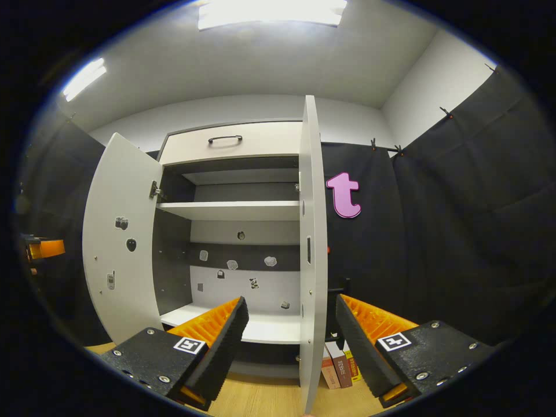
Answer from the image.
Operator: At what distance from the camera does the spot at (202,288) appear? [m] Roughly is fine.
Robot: 0.64 m.
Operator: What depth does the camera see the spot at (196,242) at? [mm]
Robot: 684 mm.
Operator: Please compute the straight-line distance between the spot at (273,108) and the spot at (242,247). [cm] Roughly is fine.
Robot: 152 cm.
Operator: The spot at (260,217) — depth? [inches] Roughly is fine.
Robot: 24 in.
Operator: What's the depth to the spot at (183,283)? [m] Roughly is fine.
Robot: 0.61 m.
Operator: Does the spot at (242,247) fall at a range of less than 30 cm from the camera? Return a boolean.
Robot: False
